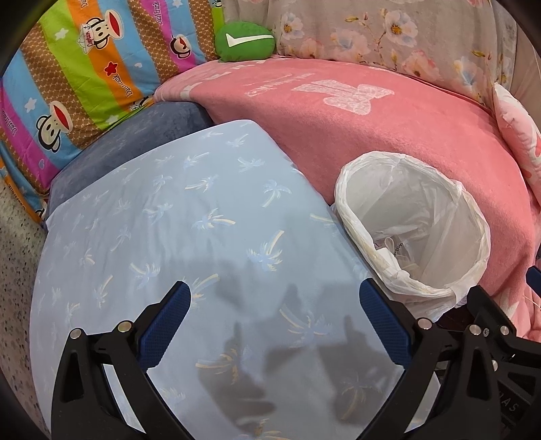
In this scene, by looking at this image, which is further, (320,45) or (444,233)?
(320,45)

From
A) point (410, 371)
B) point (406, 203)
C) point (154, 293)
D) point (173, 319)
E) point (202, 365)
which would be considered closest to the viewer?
point (410, 371)

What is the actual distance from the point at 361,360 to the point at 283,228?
0.559 feet

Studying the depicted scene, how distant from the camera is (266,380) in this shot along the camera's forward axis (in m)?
0.145

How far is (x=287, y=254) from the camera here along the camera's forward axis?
8.84 inches

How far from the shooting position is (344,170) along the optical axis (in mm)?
271

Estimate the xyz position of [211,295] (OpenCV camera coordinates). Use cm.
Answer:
(-6.7, 7.8, 20.1)

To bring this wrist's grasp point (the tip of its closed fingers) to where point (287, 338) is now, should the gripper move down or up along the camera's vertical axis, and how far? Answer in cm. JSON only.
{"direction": "down", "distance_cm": 7.3}

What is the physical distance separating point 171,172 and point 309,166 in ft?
0.993

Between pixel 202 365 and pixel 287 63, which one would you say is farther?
pixel 287 63

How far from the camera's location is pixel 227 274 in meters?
0.216

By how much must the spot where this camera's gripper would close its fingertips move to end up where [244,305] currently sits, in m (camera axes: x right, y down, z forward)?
(-0.030, 0.048, 0.063)

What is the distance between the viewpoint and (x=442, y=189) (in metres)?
0.271

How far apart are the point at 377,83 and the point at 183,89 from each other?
0.727 m

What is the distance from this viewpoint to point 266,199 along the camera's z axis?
0.281 metres

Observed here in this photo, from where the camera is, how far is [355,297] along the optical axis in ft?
0.610

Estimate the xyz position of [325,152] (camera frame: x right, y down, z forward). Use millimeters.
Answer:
(106, -145, 413)

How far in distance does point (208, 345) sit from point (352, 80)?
0.725 m

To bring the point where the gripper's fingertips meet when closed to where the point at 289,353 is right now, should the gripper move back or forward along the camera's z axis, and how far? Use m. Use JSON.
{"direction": "forward", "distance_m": 0.030}

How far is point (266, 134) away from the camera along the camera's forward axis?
0.406 metres

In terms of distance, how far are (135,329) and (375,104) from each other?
0.539m

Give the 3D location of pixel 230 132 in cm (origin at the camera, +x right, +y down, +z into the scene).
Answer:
(-9.9, -19.5, 42.1)

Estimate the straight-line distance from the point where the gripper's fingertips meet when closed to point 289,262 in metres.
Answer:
0.090

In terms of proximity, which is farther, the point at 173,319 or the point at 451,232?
the point at 451,232

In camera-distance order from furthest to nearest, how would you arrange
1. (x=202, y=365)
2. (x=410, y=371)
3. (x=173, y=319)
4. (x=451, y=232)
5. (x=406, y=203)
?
(x=406, y=203)
(x=451, y=232)
(x=202, y=365)
(x=173, y=319)
(x=410, y=371)

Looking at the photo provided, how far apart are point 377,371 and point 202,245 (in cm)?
23.6

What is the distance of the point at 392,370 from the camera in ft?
0.437
